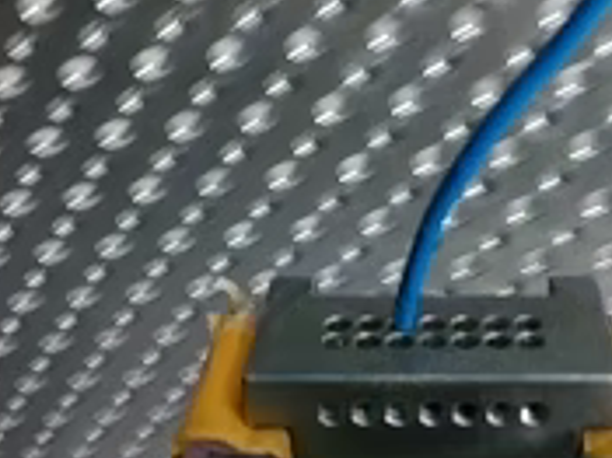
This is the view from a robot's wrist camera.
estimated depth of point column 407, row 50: 24.5 centimeters
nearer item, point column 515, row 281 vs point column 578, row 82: point column 578, row 82
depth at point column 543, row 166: 26.2 centimeters
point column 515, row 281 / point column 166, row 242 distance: 10.2 centimeters
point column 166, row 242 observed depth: 31.1 centimeters
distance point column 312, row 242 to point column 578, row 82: 9.2 centimeters
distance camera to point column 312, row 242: 29.8 centimeters
